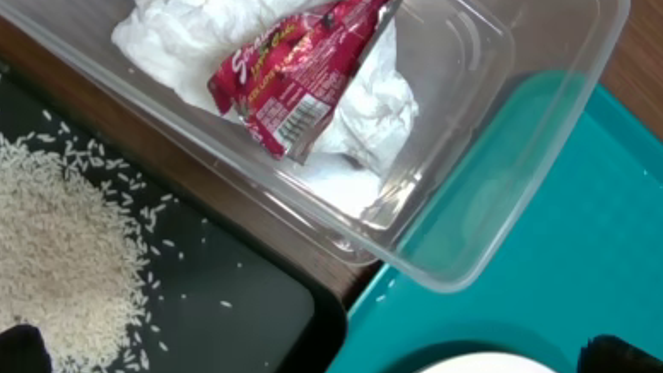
Prompt: Where in the image do you see a napkin, and how far from the camera (in m)?
Response: (197,7), 0.293 meters

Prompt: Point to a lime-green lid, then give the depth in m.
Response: I don't see the lime-green lid anywhere in the frame.

